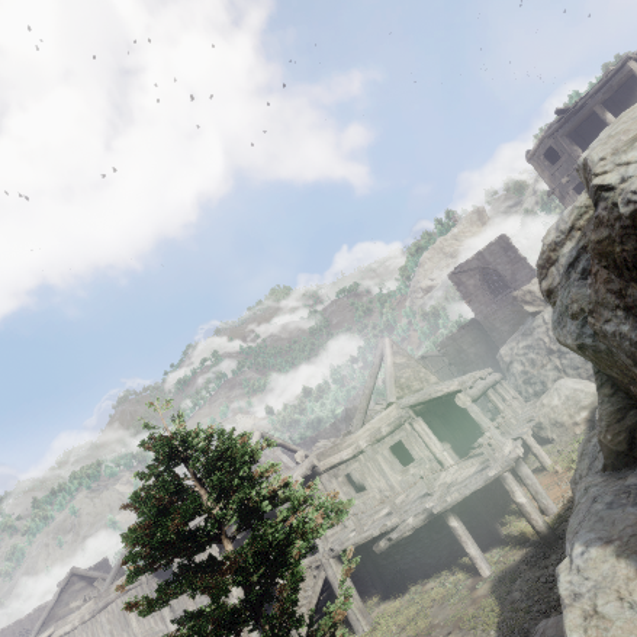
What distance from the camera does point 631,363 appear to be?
15.3ft

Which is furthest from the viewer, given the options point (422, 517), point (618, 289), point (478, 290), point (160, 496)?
point (478, 290)

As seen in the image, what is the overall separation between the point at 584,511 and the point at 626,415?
1336 mm

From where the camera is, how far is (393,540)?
603 inches

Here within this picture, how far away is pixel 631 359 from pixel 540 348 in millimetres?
23665

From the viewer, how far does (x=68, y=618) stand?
88.3 feet

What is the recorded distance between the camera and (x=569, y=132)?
27.1 m

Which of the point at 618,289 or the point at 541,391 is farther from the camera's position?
the point at 541,391

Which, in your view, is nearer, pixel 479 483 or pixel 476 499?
pixel 479 483

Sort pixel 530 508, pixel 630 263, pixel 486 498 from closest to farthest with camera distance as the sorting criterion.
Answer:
pixel 630 263, pixel 530 508, pixel 486 498

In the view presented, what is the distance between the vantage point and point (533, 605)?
11104mm

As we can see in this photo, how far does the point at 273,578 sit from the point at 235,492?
177 cm

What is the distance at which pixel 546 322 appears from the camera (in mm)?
25891

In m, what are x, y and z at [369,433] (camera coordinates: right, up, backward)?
(1.99, -4.57, -18.53)

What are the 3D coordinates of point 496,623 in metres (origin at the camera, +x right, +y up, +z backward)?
(4.28, -7.34, -11.35)

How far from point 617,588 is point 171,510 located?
6782 mm

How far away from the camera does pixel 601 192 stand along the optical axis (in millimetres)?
3979

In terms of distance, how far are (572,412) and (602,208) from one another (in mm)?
21069

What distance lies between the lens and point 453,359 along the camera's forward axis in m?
44.3

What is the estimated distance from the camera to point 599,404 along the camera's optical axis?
6.40 m

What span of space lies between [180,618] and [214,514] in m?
3.00

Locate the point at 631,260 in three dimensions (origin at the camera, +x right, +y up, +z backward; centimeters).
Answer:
(261, 48, -395)

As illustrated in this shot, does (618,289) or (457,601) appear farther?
(457,601)
